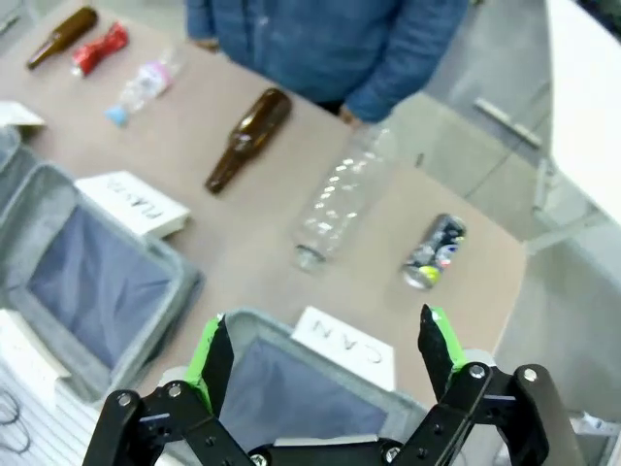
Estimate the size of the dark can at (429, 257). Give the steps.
True size: about 12.6 cm
Edges: (410, 286), (458, 217)
Apparent size = sqrt((458 - 410)^2 + (286 - 217)^2) = 84 px
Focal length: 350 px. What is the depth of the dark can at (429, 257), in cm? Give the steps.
Depth = focal length * true size / apparent size = 350 * 12.6 / 84 = 52.5 cm
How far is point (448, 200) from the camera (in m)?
0.558
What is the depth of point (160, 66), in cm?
50.7
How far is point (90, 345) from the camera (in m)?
0.412
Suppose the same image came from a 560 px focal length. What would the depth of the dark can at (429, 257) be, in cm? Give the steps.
Depth = focal length * true size / apparent size = 560 * 12.6 / 84 = 84.0 cm
